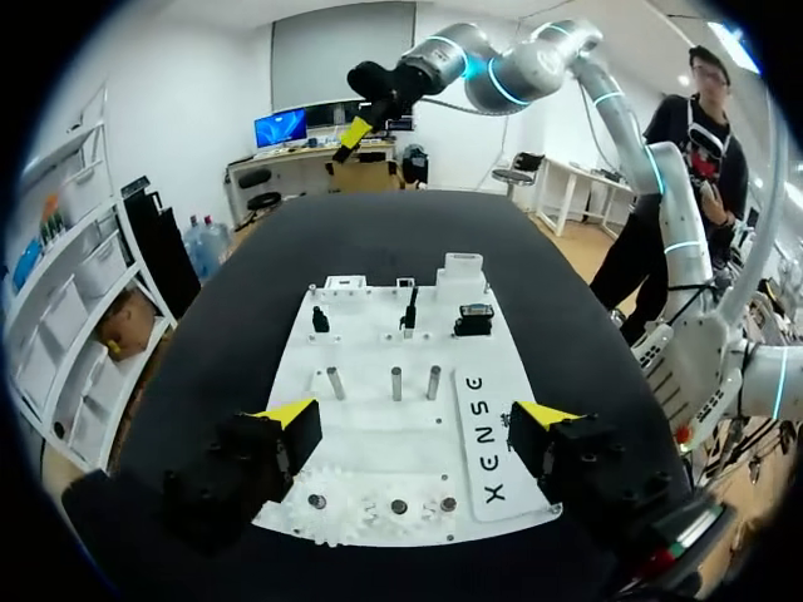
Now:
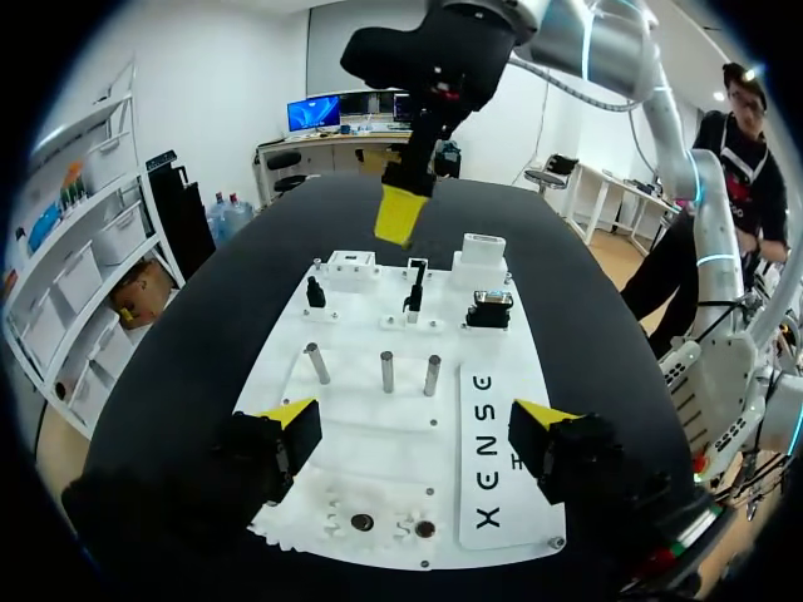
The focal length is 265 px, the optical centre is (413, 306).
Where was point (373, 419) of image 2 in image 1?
[388, 424]
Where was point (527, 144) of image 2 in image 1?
[493, 143]
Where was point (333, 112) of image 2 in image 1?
[299, 125]
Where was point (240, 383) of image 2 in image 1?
[261, 407]
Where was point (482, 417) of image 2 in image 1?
[478, 411]
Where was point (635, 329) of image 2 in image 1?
[608, 322]
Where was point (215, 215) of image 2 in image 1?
[191, 238]
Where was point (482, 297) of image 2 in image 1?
[467, 311]
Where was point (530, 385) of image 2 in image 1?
[514, 381]
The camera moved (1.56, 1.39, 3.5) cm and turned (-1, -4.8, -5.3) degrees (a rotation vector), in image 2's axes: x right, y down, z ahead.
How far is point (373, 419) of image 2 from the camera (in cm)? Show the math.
In image 1: (388, 424)
Lens distortion: too large to triangulate
Estimated depth ≈ 17.0 cm
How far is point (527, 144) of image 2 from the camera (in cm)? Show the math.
In image 1: (493, 143)
Lens distortion: too large to triangulate
Estimated depth ≈ 229.9 cm
